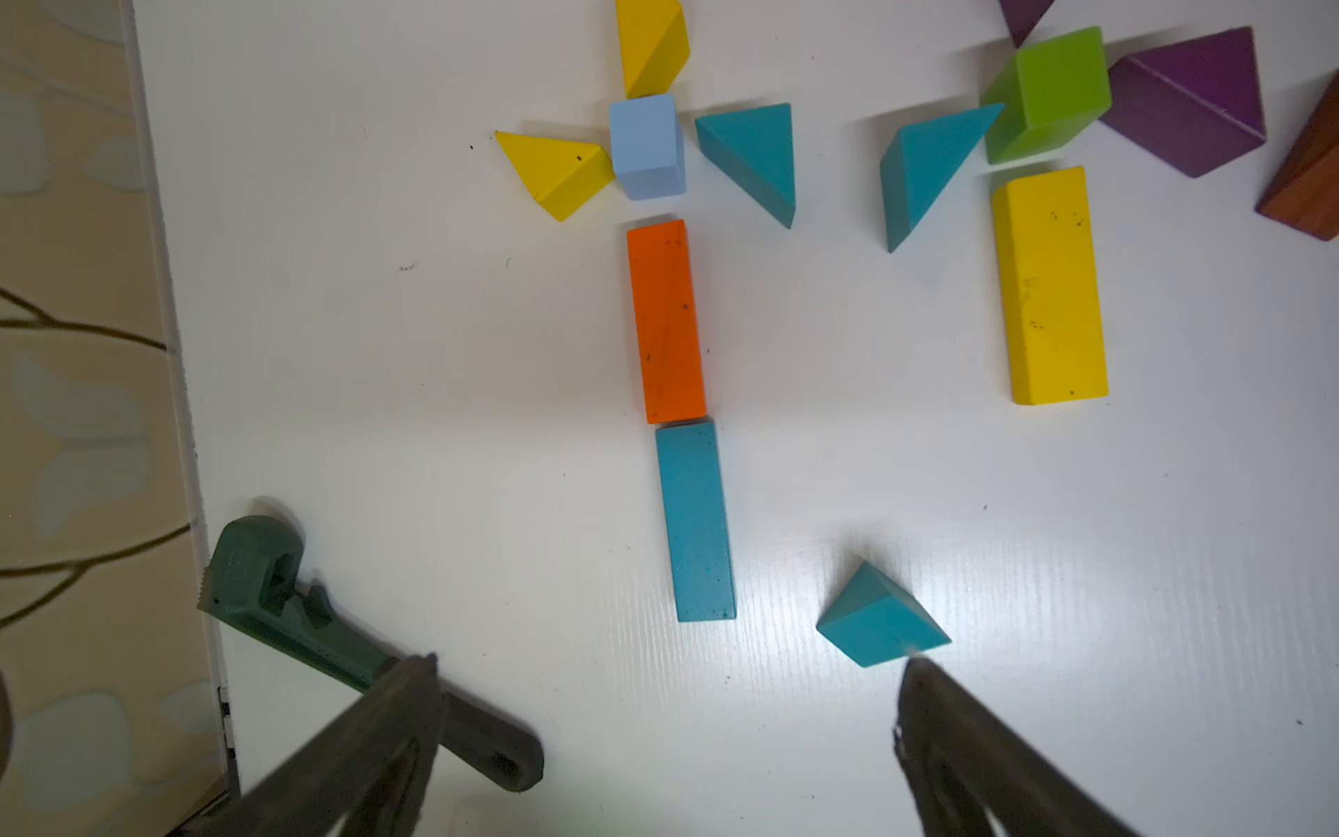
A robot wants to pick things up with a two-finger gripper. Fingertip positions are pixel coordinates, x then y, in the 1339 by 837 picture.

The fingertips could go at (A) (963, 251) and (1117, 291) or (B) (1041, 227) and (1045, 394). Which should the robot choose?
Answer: A

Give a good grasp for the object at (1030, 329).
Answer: [[974, 302], [1110, 282]]

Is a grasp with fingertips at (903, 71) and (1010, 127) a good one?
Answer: No

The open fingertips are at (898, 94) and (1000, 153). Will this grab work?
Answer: No

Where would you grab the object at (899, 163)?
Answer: [[863, 144], [957, 210]]

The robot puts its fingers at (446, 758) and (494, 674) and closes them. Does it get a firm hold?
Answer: Yes

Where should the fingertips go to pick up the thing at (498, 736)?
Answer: [[453, 769], [557, 713]]

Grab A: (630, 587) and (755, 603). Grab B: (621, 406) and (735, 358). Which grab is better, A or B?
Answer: B

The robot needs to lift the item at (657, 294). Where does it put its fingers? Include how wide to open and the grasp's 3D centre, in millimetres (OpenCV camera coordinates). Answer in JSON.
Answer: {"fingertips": [[633, 431], [737, 414]], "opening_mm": 53, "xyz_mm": [8, 3, 235]}

